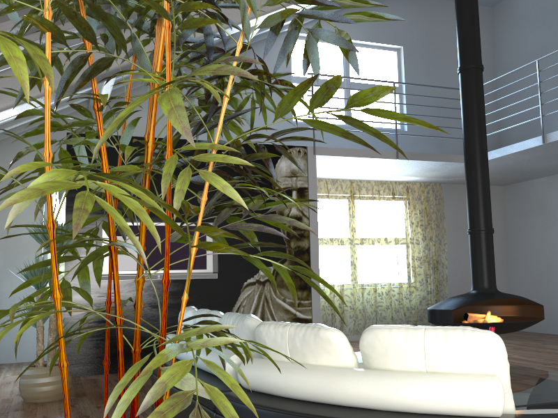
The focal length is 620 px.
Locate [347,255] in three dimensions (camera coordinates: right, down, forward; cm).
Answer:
(163, 111, 1481)

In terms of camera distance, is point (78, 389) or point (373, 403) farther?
point (78, 389)

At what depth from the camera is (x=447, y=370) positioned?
1947 mm

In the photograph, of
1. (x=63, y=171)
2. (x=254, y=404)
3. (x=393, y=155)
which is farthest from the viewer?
(x=393, y=155)

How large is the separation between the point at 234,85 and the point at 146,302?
5.63 metres

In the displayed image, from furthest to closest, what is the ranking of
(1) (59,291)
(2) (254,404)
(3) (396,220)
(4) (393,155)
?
(3) (396,220)
(4) (393,155)
(2) (254,404)
(1) (59,291)

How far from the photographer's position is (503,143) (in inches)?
427

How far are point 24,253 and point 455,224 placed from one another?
6.71 meters

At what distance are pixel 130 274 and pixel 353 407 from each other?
507 centimetres

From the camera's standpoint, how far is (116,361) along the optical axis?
6.64 metres

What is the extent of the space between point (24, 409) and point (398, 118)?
464 centimetres

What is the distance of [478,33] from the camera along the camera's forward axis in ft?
20.1

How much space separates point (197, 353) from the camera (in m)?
1.54

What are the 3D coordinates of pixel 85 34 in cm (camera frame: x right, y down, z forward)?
(-38, -34, 123)

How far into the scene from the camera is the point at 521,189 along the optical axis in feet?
34.2

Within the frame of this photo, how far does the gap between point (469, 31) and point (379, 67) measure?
14.1ft

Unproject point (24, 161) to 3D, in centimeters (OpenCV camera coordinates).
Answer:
(-334, -63, 813)

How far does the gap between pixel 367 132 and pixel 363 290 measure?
13.4 metres

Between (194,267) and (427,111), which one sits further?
(427,111)

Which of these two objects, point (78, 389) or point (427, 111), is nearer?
point (78, 389)

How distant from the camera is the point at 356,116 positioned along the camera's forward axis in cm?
1010

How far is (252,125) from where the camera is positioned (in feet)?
5.40

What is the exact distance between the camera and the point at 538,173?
31.2 ft
